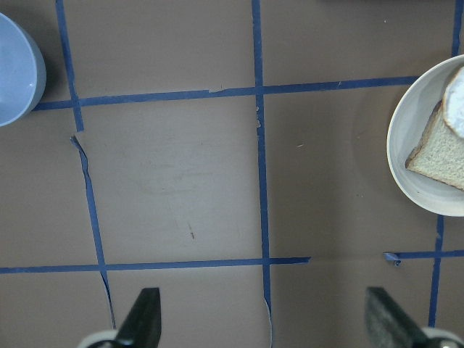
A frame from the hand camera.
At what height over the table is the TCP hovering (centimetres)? 30.6cm.
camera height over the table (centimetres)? 44.9cm.
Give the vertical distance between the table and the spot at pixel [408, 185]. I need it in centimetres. 1.6cm.
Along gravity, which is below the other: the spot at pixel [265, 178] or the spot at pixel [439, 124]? The spot at pixel [265, 178].
